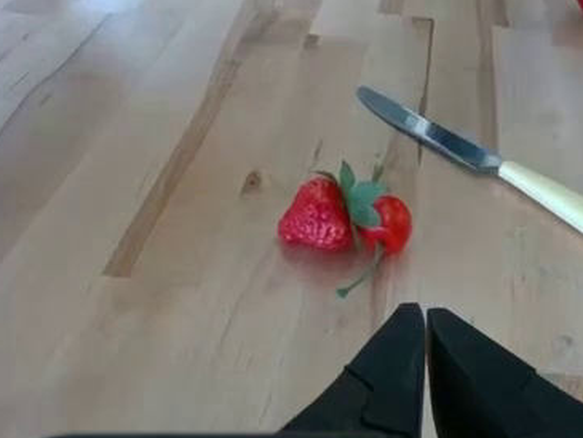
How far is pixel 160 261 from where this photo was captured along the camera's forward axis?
0.783 ft

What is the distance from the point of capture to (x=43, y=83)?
13.39 inches

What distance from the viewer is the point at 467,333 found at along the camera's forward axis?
8.6cm

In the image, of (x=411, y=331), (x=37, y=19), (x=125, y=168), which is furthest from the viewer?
(x=37, y=19)

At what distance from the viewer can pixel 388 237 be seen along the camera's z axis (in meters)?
0.222

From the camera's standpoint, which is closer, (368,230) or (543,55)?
(368,230)

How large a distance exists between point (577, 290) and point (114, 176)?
0.230 meters

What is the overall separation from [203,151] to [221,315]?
0.106 metres

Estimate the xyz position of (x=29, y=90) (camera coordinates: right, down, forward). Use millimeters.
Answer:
(-151, -75, 335)

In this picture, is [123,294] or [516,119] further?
[516,119]

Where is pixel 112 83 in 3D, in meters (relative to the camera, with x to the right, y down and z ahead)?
(-0.106, -0.081, 0.336)

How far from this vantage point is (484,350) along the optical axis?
7.8cm

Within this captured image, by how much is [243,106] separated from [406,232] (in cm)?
13.9

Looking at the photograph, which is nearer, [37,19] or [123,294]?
[123,294]

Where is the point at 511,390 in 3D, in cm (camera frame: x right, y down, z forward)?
(2.9, 2.3, 6.4)

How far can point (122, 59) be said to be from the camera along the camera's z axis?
355mm

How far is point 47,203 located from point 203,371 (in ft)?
0.409

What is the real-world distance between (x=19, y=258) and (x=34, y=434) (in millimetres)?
85

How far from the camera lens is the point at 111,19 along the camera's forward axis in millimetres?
392

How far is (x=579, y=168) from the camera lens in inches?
10.38

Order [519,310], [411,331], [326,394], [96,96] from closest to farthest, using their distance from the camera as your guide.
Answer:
[326,394], [411,331], [519,310], [96,96]

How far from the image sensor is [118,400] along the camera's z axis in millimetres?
196

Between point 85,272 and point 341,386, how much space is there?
0.192 m
